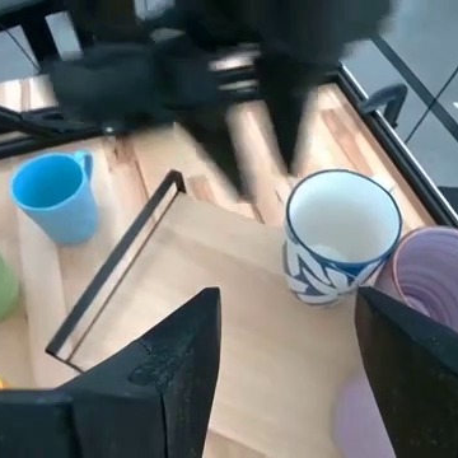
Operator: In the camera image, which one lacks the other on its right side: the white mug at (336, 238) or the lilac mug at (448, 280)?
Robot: The lilac mug
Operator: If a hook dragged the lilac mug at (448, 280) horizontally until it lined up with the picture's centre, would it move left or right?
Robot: Left
